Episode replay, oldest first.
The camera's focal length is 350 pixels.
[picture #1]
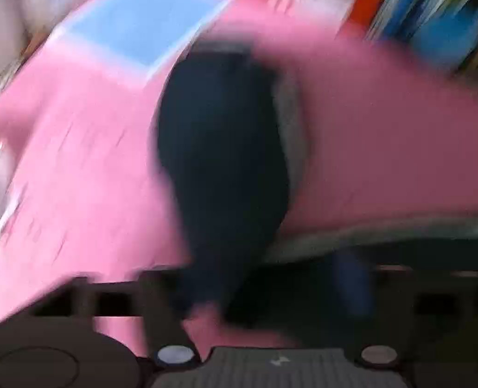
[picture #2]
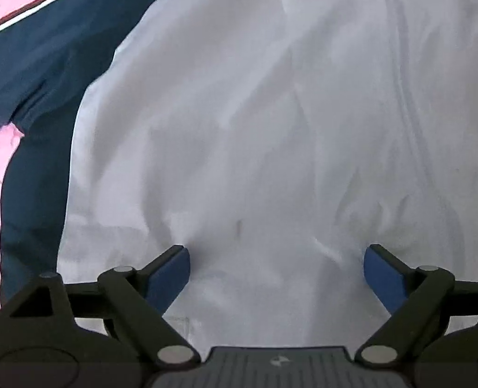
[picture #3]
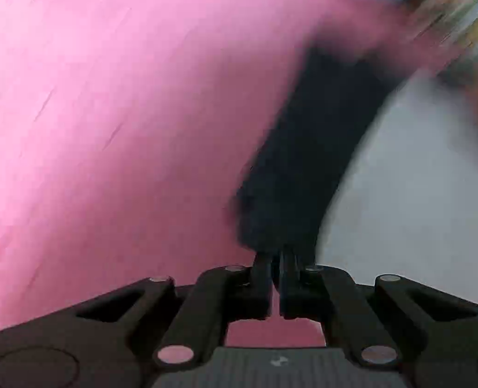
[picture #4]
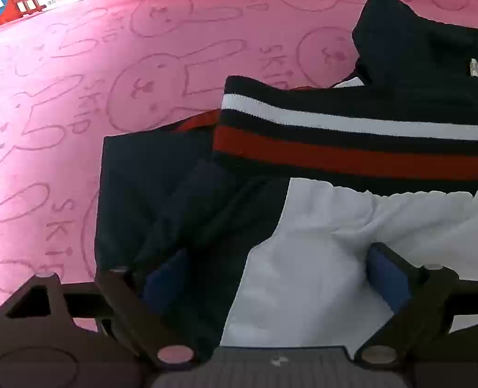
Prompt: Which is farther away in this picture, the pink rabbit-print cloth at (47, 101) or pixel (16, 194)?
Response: The pink rabbit-print cloth at (47, 101).

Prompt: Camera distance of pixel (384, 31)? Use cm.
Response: 20.7 centimetres.

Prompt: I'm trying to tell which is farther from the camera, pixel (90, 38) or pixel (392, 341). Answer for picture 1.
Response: Pixel (90, 38).

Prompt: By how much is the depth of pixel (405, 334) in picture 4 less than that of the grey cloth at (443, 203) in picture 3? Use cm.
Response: 21.1 centimetres.

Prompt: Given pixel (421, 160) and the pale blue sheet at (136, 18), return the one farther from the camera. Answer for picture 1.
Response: The pale blue sheet at (136, 18).

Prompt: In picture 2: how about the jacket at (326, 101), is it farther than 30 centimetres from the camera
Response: No.

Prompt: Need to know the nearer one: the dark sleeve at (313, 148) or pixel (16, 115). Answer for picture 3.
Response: Pixel (16, 115).

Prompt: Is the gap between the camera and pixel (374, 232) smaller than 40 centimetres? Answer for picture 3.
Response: Yes.

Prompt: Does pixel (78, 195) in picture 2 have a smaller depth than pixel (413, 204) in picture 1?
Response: Yes.

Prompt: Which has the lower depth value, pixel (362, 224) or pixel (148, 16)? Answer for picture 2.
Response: Pixel (362, 224).

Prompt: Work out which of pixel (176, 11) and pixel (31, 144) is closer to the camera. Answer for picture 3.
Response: Pixel (31, 144).

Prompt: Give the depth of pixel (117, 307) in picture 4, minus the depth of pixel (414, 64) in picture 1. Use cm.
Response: -28.0 centimetres.

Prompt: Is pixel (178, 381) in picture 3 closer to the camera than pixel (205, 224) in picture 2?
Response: Yes.

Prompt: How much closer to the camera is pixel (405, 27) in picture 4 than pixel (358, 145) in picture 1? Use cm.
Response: 10.2 centimetres.

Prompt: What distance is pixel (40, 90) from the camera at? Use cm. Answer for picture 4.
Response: 27.6 centimetres.

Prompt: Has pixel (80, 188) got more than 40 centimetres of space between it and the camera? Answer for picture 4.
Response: No.

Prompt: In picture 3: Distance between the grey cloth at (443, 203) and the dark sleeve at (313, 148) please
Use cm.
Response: 13.5 centimetres.

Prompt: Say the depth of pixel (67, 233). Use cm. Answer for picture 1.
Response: 24.7 centimetres.

